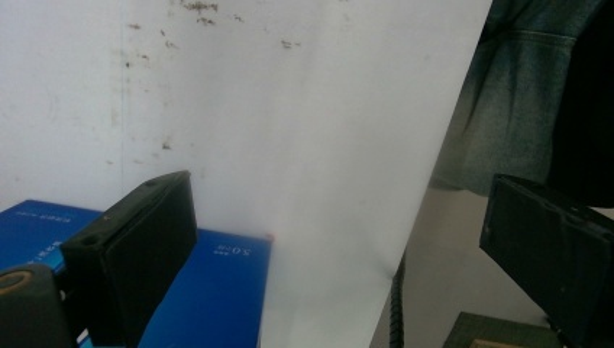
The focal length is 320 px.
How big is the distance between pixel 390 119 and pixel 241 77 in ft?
0.46

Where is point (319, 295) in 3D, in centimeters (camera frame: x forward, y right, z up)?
(35.5, 1.3, -13.6)

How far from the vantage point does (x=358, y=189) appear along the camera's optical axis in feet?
1.02

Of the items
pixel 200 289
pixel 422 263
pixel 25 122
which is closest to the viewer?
pixel 200 289

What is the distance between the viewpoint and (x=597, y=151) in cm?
36.8

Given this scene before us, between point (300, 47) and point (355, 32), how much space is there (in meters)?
0.05

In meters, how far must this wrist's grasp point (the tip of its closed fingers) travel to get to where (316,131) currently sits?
0.18

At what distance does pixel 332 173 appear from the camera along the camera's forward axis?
30.5 cm

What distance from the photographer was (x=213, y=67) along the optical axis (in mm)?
269

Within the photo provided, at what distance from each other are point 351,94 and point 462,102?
20.6 centimetres

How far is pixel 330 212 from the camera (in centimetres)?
32.0

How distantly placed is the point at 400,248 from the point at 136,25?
1.060 ft

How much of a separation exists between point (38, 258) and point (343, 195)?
256 mm

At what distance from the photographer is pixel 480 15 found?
0.855ft

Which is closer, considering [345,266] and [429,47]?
[429,47]

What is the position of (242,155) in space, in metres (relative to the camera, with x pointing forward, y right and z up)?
(0.297, -0.061, 0.017)

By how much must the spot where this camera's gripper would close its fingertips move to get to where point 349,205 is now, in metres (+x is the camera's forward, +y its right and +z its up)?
(0.204, 0.033, -0.024)

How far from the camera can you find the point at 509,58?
0.40 meters

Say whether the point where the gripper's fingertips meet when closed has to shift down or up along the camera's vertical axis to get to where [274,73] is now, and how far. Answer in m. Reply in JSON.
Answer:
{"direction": "up", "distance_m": 0.095}

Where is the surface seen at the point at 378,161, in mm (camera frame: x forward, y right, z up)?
(302, 68, 12)

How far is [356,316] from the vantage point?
1.202 feet

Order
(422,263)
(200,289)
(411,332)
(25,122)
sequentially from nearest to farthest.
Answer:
(200,289) < (25,122) < (422,263) < (411,332)

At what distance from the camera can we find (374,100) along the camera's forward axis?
0.28 metres

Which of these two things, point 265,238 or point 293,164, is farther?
point 265,238

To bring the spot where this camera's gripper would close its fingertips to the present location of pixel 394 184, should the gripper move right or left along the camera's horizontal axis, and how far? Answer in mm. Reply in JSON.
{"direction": "right", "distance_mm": 77}

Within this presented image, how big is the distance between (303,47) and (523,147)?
31.9 cm
